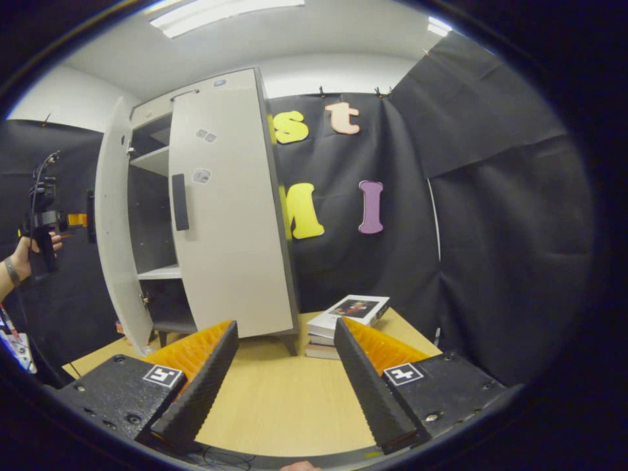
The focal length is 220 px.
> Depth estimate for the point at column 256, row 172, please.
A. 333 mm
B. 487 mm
B. 487 mm
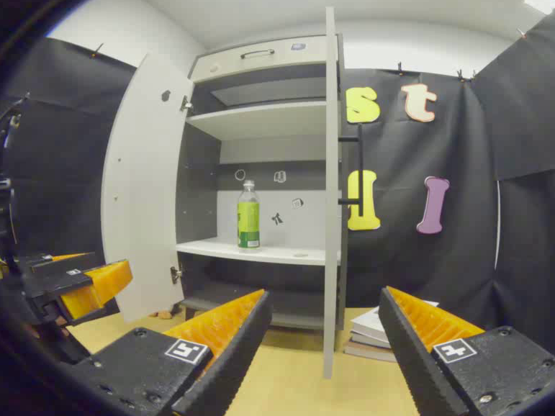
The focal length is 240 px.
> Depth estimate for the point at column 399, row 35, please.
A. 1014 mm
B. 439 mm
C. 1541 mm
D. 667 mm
A. 1014 mm
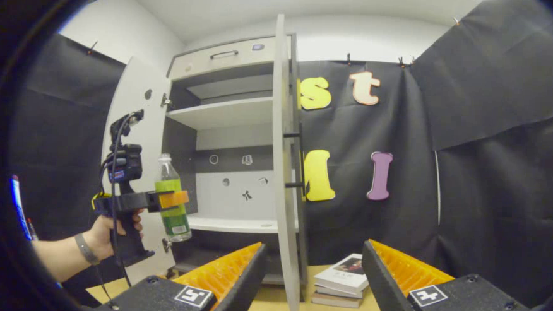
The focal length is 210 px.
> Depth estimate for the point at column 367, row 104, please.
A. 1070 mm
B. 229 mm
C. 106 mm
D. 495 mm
A. 1070 mm
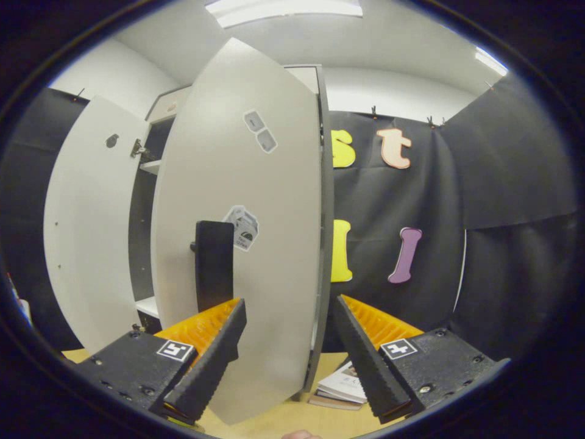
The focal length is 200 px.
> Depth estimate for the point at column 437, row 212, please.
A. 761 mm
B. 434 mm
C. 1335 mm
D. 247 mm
A. 761 mm
